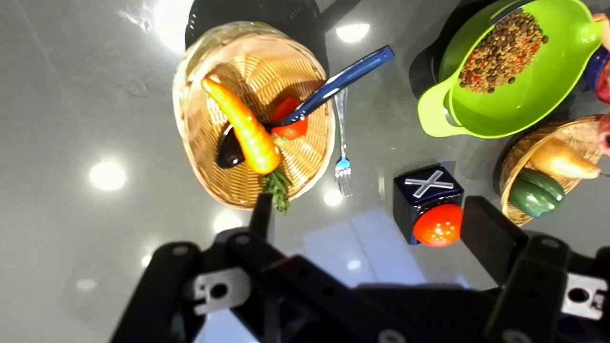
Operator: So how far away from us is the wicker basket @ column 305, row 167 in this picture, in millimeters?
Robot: 509 mm
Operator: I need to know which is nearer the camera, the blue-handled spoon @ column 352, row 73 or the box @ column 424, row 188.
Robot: the blue-handled spoon
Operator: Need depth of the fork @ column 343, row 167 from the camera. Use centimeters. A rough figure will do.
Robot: 58 cm
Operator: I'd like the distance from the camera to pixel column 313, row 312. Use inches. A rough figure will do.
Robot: 3 in
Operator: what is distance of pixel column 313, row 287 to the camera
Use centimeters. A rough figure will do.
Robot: 9 cm
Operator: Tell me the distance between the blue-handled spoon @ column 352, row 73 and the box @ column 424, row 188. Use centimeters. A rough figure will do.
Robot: 30 cm
